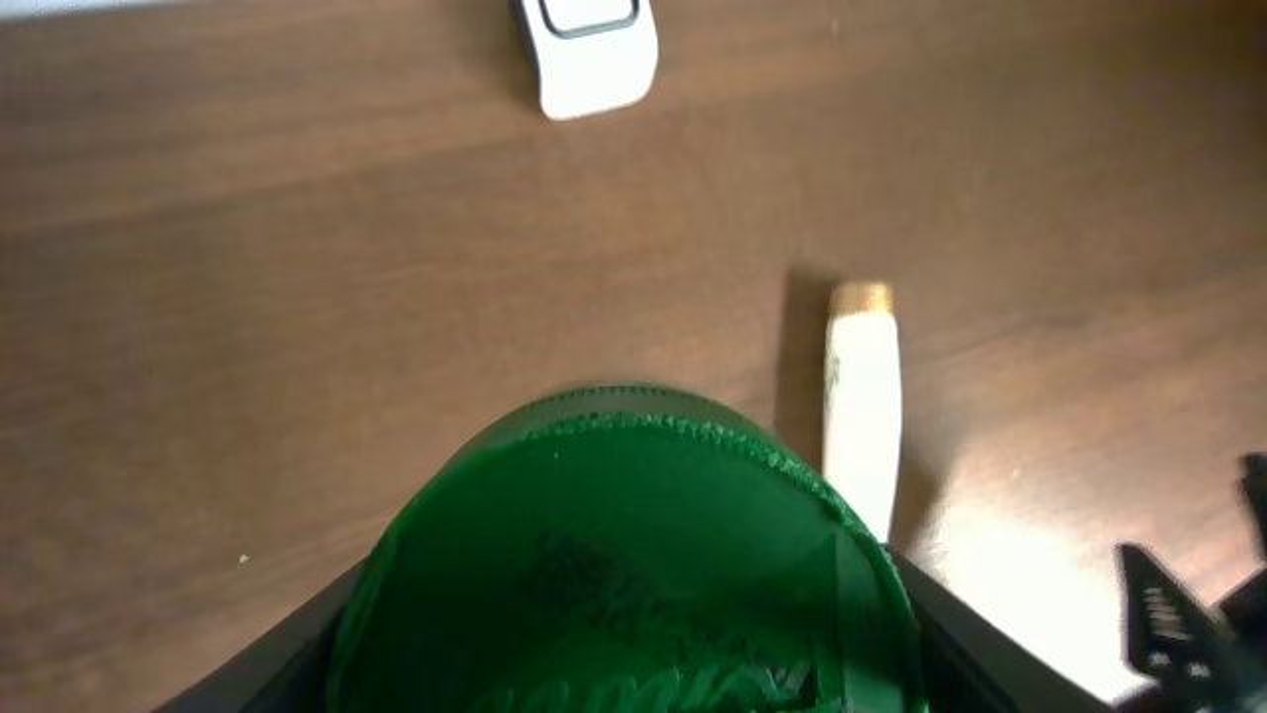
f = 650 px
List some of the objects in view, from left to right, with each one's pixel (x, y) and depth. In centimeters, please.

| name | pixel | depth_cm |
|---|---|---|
| white plastic device | [590, 56] | 44.9 |
| white marker | [864, 407] | 47.3 |

